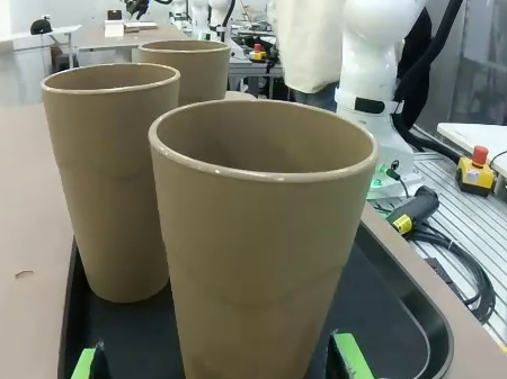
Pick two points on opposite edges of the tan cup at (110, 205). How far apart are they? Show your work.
Actual span ~ 16.9 cm
Endpoints: (110, 65), (110, 300)
Apparent span = 300 - 65 = 235 px
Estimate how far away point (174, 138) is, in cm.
17.2
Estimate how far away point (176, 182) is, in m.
0.13
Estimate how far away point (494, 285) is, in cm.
52.5
